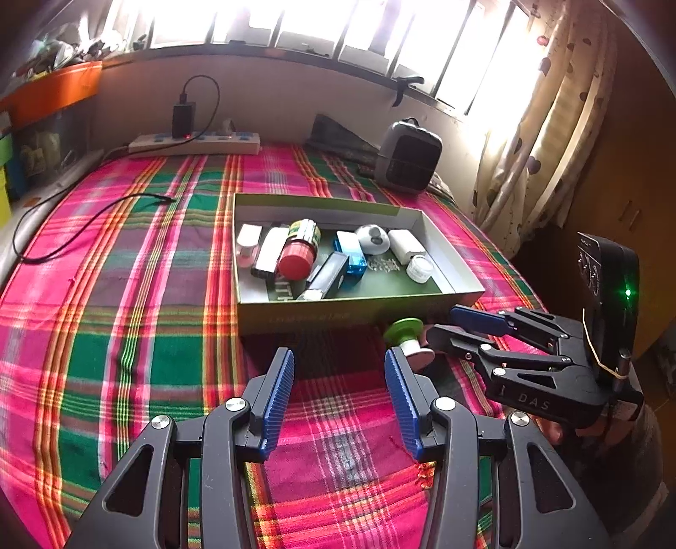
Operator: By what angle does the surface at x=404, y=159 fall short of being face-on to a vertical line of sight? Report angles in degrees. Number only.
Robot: 84
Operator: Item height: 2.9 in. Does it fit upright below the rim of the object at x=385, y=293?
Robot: No
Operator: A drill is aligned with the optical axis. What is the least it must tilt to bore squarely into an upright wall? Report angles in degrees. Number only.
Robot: 40
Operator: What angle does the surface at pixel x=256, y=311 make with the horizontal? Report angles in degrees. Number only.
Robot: 89
